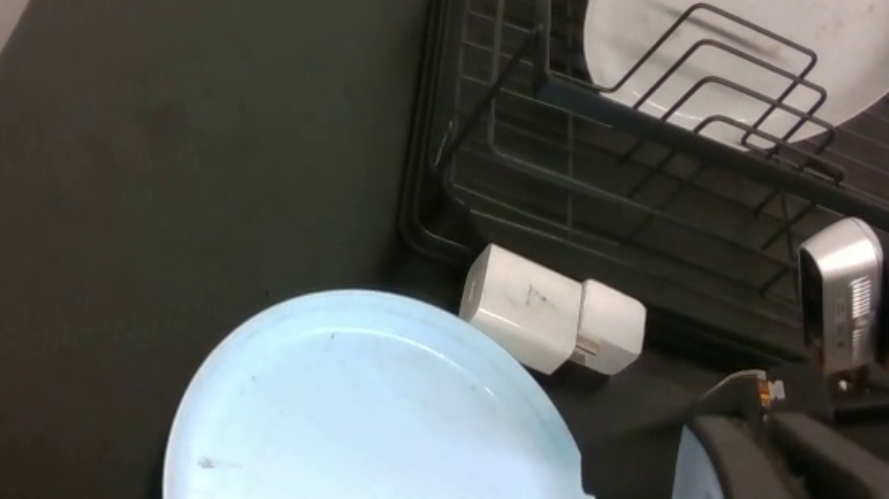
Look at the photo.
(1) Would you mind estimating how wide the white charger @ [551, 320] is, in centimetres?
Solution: 5.0 centimetres.
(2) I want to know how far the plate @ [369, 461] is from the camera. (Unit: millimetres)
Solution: 430 millimetres.
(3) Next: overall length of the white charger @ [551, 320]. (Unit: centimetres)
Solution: 9.3 centimetres.
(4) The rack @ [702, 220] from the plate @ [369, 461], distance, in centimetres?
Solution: 28.3 centimetres.
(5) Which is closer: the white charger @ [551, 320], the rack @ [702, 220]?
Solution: The white charger.
